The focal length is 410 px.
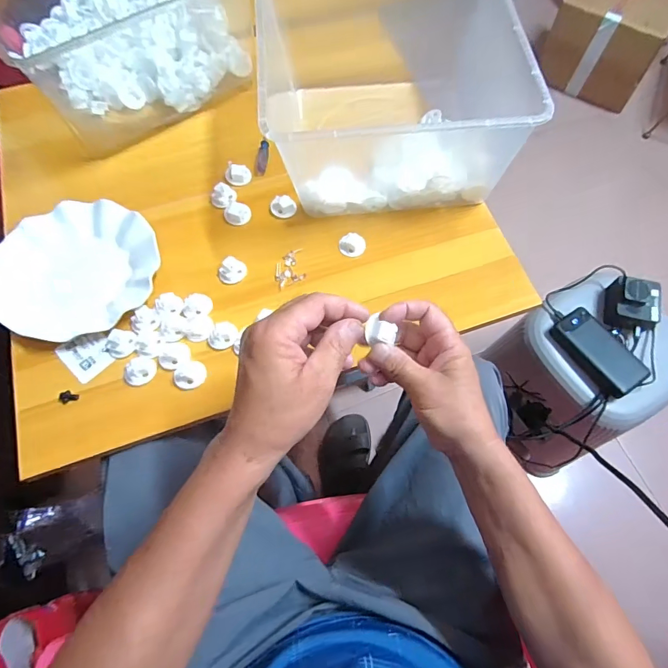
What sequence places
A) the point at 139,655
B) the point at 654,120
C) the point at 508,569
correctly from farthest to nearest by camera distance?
the point at 654,120 → the point at 508,569 → the point at 139,655

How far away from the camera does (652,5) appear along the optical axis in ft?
3.811

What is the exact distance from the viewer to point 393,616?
0.391 metres

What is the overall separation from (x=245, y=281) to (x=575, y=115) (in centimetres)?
140.8

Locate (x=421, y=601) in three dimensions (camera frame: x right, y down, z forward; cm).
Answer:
(9.9, 30.1, 42.8)

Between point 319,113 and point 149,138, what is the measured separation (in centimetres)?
25.4

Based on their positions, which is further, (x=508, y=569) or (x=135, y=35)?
(x=135, y=35)

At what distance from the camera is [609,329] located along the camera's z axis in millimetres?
652

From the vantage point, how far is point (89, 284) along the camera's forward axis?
513 mm

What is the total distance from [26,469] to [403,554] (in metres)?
0.412

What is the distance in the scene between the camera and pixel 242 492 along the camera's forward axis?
268 mm

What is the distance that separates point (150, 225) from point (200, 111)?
0.225 m

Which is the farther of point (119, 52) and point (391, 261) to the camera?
point (119, 52)

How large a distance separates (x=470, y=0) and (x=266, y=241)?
1.369ft

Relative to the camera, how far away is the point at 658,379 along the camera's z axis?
24.11 inches

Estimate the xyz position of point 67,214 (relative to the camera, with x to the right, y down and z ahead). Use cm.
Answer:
(-32.1, -14.4, 54.6)

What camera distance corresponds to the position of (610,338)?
635mm

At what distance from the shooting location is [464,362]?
0.325m

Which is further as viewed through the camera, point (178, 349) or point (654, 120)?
point (654, 120)

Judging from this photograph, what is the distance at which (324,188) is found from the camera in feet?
1.707

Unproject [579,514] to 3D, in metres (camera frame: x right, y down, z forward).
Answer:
(0.641, 0.472, 0.968)

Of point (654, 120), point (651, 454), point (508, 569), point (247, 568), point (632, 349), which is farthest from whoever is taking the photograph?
point (654, 120)

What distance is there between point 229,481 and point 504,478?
0.679ft
